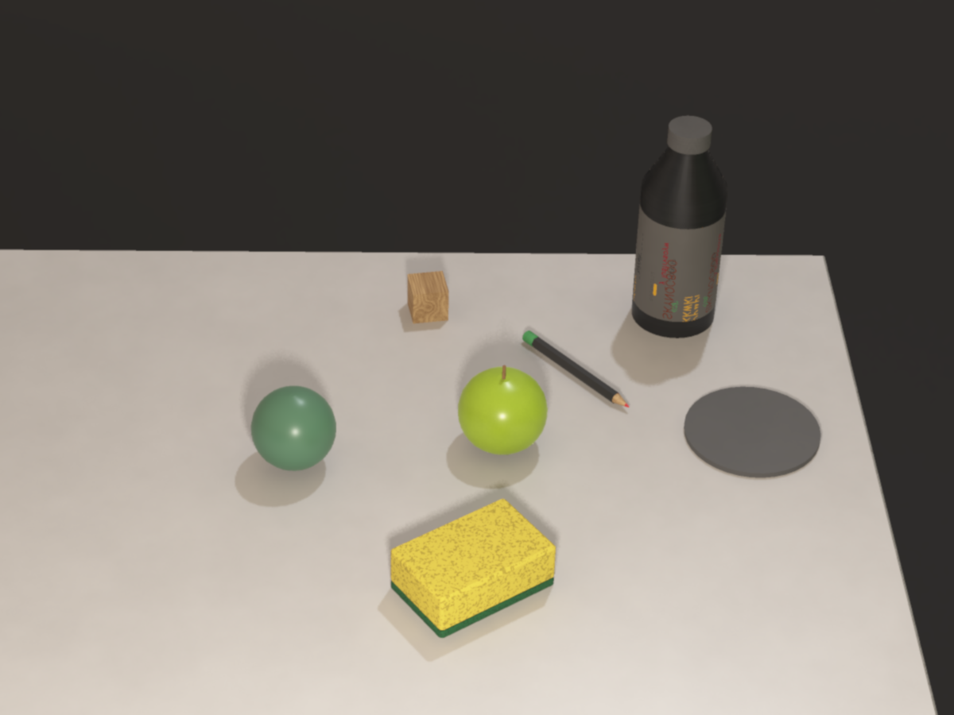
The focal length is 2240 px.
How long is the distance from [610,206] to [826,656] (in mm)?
1718

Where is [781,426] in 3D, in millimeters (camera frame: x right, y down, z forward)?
(210, 47, 1545)

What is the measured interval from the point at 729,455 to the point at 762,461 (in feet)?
0.073

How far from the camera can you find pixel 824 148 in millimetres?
3180

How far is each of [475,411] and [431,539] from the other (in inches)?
4.73

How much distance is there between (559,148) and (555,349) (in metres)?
1.590

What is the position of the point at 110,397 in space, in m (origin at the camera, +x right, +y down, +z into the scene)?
(-0.255, 0.028, 1.560)

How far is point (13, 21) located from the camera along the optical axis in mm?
3414

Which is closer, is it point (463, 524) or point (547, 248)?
point (463, 524)

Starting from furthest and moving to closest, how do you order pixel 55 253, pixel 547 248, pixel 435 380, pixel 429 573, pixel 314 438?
pixel 547 248 → pixel 55 253 → pixel 435 380 → pixel 314 438 → pixel 429 573

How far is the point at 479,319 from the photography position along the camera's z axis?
5.383ft

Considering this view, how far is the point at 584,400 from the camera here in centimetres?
156.9

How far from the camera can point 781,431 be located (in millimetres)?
1540

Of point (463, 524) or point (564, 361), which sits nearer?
point (463, 524)

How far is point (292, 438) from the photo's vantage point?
1.465 m

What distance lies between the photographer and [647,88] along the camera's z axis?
329.8cm

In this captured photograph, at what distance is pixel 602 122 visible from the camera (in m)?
3.220
